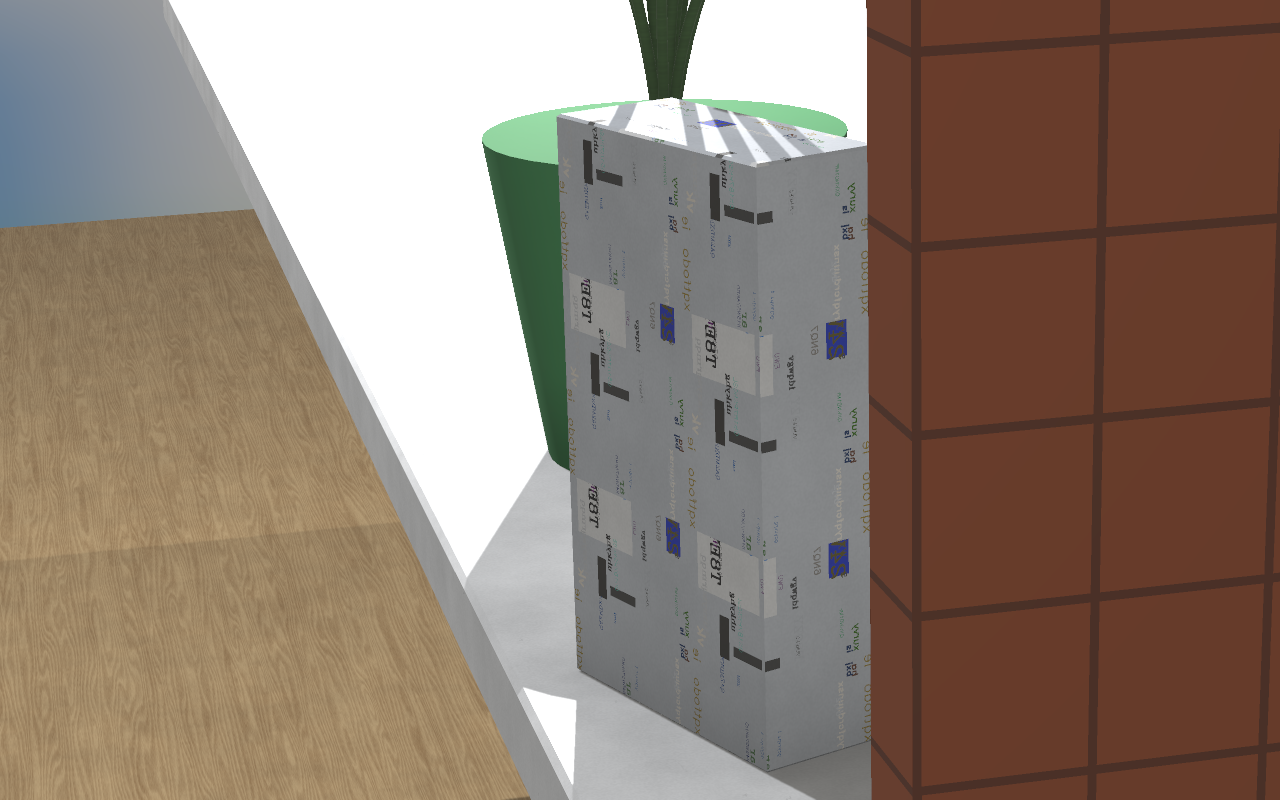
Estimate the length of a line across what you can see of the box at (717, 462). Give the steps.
Actual size ≈ 17.8 cm
Edge pixels: (711, 107), (722, 747)
Apparent size = √((722 − 711)² + (747 − 107)²) = 640 px
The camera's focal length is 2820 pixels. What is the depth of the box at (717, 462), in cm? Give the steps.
Distance from the camera = focal length × actual size / apparent size = 2820 × 17.8 / 640 = 78.4 cm
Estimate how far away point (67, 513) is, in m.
3.678
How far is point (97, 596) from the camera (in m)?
3.369
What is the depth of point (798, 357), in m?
0.739
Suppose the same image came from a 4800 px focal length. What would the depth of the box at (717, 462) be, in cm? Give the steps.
Distance from the camera = focal length × actual size / apparent size = 4800 × 17.8 / 640 = 133.5 cm
